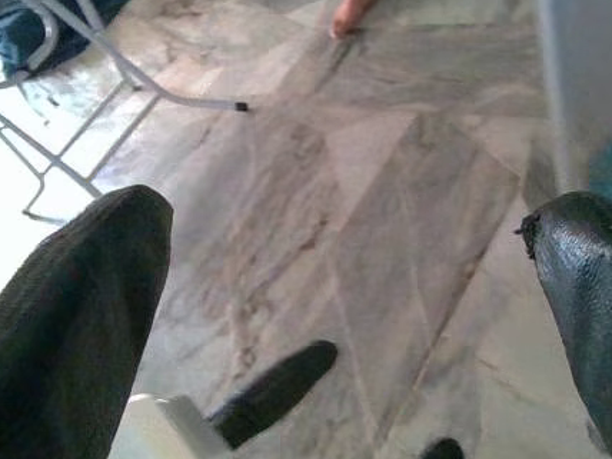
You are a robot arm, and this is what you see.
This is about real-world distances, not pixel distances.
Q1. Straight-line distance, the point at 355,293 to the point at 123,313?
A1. around 106.3 cm

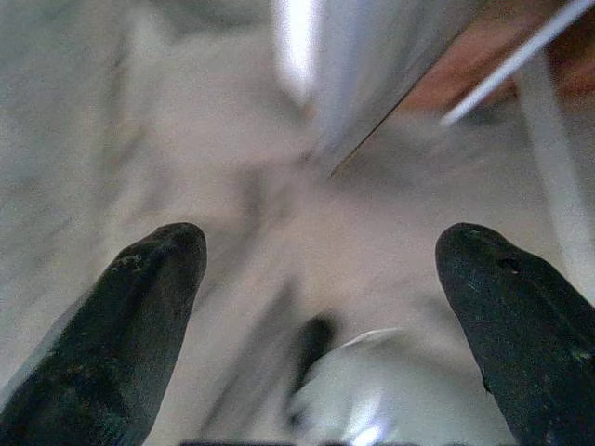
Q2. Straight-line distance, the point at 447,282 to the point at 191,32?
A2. around 88.3 cm

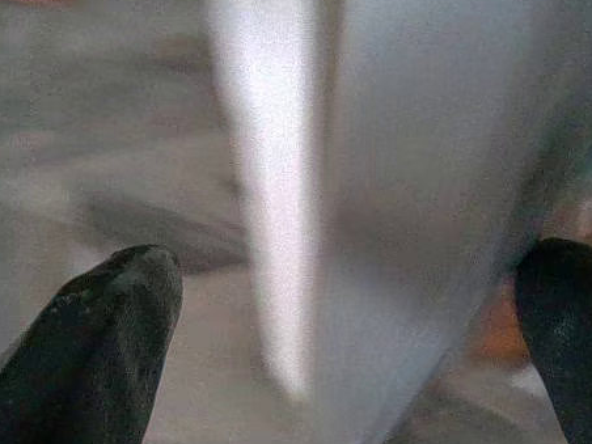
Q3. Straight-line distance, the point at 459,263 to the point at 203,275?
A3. around 78.3 cm

